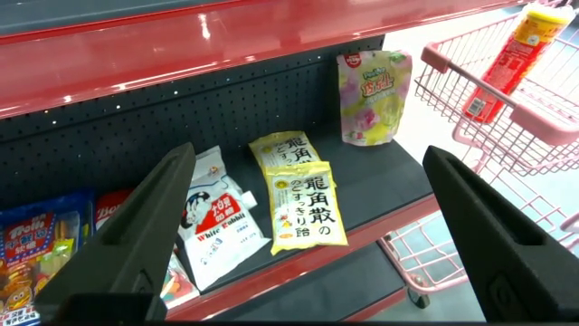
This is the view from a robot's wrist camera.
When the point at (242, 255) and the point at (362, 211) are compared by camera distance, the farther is the point at (362, 211).
